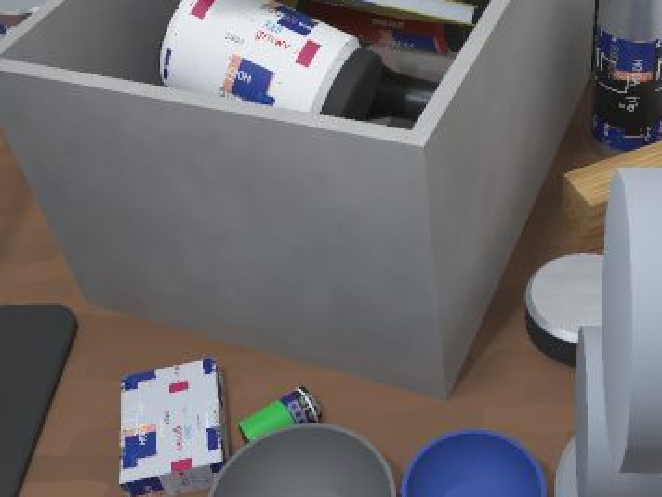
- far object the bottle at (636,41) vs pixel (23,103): bottle at (636,41)
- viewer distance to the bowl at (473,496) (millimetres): 573
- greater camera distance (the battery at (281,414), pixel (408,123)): pixel (408,123)
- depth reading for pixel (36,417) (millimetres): 662
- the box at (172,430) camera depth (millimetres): 615
